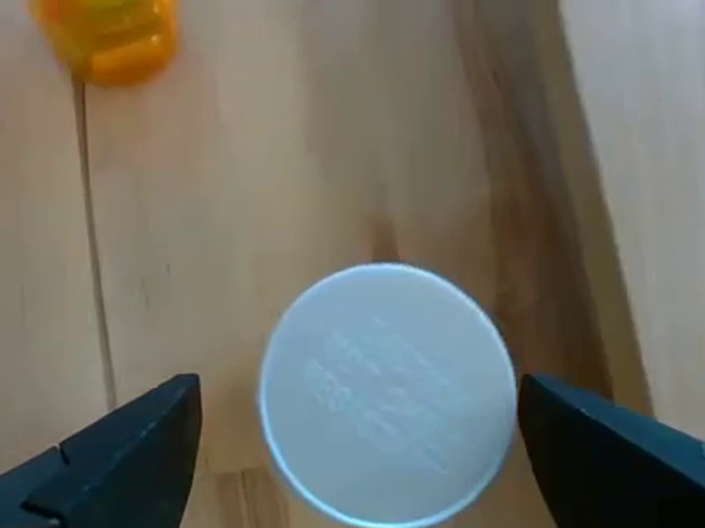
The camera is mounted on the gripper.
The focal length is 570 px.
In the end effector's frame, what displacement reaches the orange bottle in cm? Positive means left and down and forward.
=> [6.6, -7.3, 6.9]
